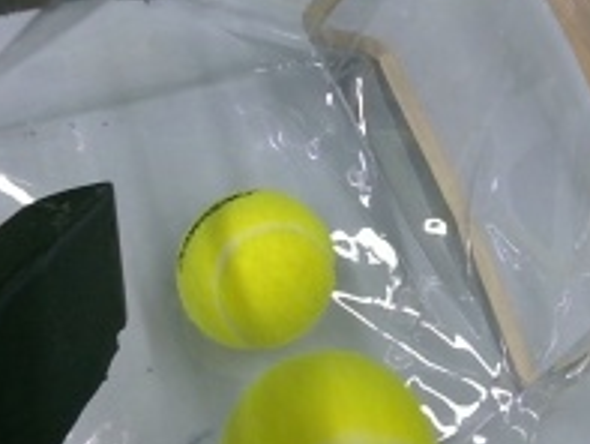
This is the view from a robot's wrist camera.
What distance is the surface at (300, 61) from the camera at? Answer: 357 millimetres
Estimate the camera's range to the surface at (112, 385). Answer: 292 millimetres
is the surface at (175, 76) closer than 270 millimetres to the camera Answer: no
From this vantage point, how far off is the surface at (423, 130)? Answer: 350 millimetres
